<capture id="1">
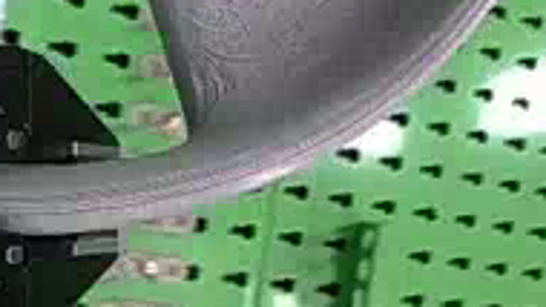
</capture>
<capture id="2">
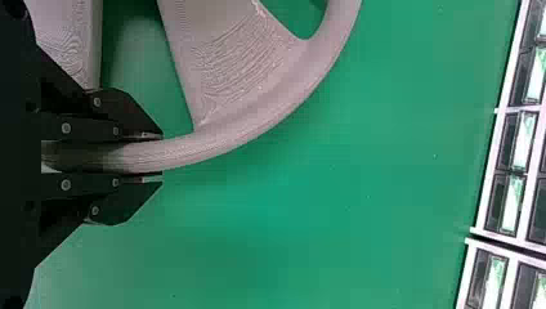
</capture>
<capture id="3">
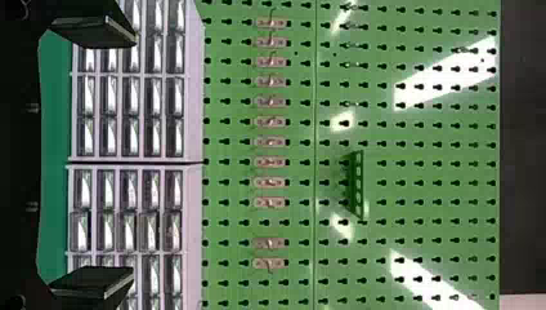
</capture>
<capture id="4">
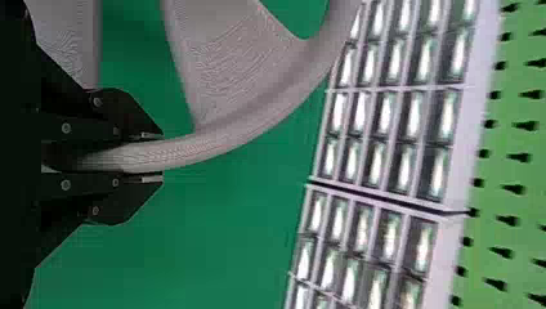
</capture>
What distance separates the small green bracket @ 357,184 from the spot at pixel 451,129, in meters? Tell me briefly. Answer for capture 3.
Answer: Roughly 0.303 metres in a straight line.
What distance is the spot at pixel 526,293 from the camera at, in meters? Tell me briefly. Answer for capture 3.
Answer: 0.809 metres from the camera.
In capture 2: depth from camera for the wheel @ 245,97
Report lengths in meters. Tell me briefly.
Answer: Roughly 0.159 metres from the viewpoint.
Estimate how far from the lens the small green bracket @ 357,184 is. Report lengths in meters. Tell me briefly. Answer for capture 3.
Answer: 0.662 metres or so.
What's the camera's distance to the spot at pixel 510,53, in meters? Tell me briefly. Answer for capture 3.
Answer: 0.798 metres.
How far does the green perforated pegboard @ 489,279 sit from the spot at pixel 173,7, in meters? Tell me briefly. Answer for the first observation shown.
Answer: 0.632 metres or so.
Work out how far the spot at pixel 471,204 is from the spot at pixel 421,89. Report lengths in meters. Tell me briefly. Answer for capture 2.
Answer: It's about 0.174 metres.
